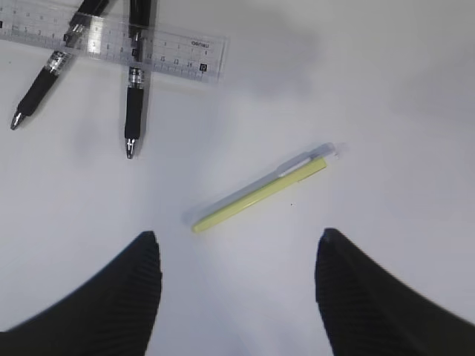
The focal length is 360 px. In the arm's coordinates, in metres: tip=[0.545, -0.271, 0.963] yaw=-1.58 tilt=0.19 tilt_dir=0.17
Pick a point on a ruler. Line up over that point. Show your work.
Ruler: at (183, 53)
Going straight down, the gripper lands at: (239, 146)
Offset right in the image ≈ -0.041 m
Offset up in the image ≈ 0.070 m
Image right, in the arm's axes = (cos(yaw), sin(yaw)) = (cos(-1.58), sin(-1.58)) = (-0.009, -1.000)
Image up, in the arm's axes = (-sin(yaw), cos(yaw)) = (1.000, -0.009)
Move = offset right * image right + offset up * image up = -0.041 * (-0.009, -1.000) + 0.070 * (1.000, -0.009) = (0.070, 0.040) m
New position = tip + move = (0.545, -0.271) + (0.070, 0.040) = (0.615, -0.231) m
Length of the move = sqrt(0.070^2 + 0.040^2) = 0.081 m
Lined up before moving (within 0.02 m)? 0.081 >= 0.02, so no
